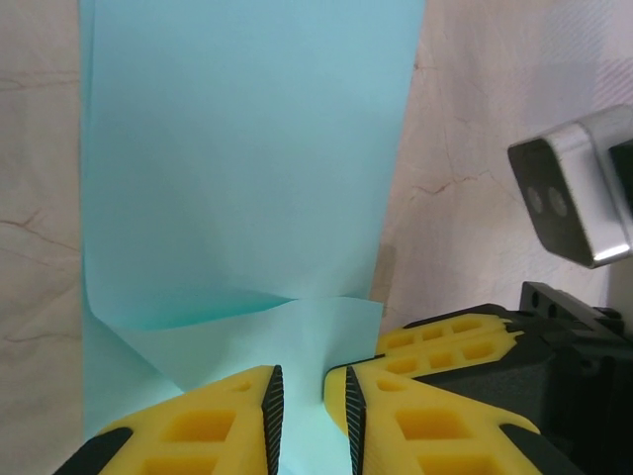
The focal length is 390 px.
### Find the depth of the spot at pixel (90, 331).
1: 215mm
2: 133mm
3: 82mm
3

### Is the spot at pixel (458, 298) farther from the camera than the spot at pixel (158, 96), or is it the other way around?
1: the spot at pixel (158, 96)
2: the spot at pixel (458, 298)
2

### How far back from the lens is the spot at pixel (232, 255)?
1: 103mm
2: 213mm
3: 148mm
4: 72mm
1

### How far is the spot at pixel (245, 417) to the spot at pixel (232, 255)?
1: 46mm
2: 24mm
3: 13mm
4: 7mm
1

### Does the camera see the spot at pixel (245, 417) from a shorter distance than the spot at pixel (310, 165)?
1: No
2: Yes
2

